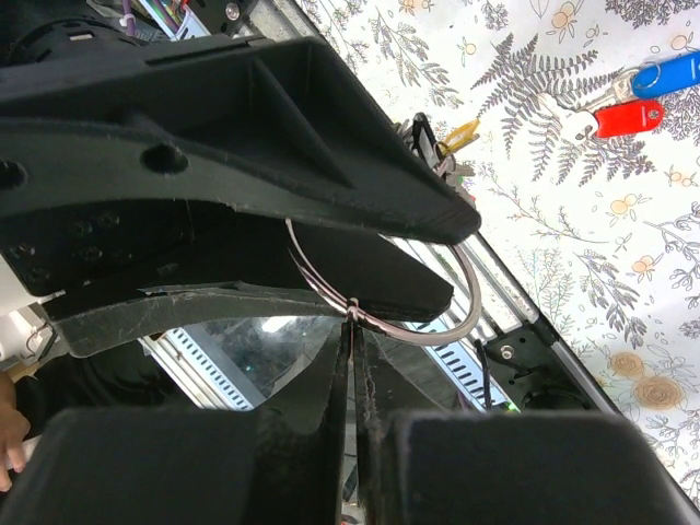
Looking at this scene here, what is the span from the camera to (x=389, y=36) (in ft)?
1.212

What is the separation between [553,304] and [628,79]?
0.203m

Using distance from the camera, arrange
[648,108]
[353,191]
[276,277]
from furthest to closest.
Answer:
[648,108]
[276,277]
[353,191]

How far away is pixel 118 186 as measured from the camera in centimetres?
9.7

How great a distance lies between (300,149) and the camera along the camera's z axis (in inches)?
4.70

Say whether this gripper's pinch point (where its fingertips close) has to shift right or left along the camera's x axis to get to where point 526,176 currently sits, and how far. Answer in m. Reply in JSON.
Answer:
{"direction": "right", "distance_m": 0.152}

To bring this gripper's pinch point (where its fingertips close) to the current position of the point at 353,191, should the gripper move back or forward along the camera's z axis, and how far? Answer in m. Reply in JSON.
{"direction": "back", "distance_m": 0.038}

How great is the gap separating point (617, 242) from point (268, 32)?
0.376 metres

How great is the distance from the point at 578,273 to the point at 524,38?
0.208m

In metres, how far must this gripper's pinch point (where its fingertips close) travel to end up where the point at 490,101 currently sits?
0.288

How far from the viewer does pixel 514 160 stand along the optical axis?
0.372m

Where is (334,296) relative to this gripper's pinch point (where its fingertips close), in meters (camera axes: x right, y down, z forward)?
(-0.005, -0.009, -0.015)

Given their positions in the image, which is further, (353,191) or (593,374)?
(593,374)

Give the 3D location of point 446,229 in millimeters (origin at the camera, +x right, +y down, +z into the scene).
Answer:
(24, -10, 111)

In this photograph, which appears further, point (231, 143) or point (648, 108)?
point (648, 108)

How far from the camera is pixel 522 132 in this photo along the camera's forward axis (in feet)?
1.183

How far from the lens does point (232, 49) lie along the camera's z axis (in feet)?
0.396

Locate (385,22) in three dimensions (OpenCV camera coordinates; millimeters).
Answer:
(27, -211, 366)

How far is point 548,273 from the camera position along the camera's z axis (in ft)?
1.326

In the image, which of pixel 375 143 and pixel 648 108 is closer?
pixel 375 143

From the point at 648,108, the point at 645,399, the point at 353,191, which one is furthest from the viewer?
the point at 645,399

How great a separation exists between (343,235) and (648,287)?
34.3 cm

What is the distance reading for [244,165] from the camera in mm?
101

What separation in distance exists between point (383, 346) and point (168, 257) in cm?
40.9

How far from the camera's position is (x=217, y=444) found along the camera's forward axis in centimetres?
3.2

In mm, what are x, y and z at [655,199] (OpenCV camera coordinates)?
(244, -55, 342)

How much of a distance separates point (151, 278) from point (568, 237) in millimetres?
358
